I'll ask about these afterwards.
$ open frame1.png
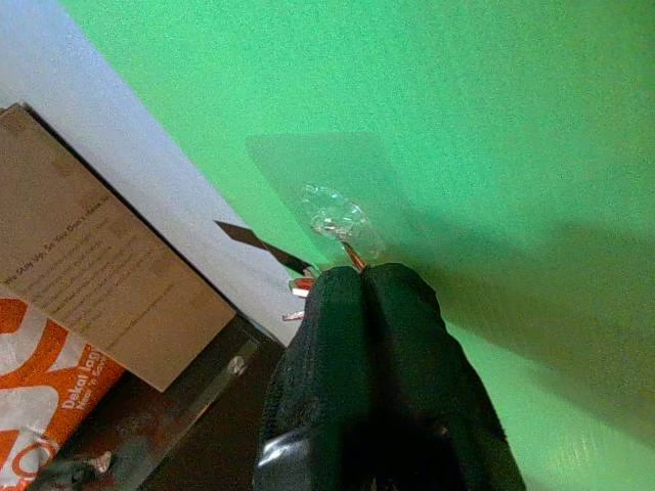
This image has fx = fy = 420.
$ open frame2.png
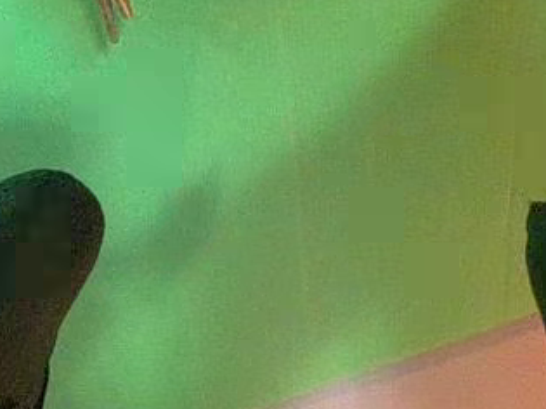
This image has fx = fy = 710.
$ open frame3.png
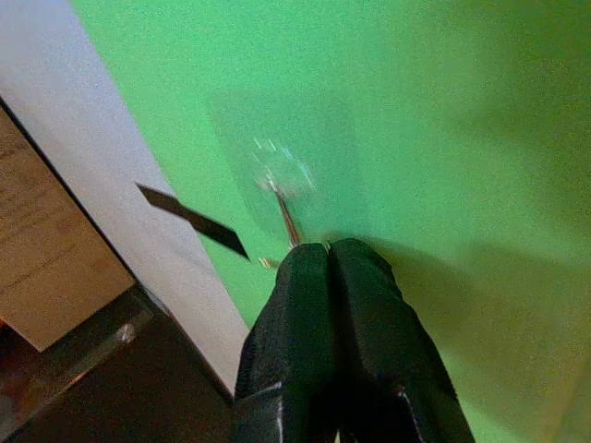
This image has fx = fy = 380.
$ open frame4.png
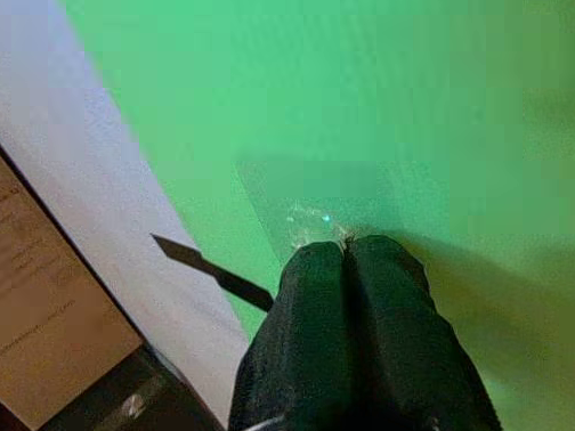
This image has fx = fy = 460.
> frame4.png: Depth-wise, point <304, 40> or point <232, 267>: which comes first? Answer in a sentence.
It's point <304, 40>.
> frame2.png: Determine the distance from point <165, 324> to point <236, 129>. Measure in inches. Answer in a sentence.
It comes to 4 in.
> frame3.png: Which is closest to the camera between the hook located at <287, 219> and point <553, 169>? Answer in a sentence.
That's point <553, 169>.
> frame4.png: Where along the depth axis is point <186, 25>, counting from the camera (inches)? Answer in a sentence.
I'd estimate 4 in.
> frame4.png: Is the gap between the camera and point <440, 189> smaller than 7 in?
Yes
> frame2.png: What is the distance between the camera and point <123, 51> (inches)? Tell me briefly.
Estimated at 10 in.
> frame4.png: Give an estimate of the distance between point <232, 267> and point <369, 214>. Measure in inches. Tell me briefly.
Looks like 4 in.
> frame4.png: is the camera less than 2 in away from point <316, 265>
No
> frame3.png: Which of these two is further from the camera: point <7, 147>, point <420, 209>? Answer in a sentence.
I'd go with point <7, 147>.
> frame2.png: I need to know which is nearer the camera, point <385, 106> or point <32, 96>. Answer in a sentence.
That's point <32, 96>.
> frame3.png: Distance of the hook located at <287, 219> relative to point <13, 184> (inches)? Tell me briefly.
Roughly 19 in in a straight line.
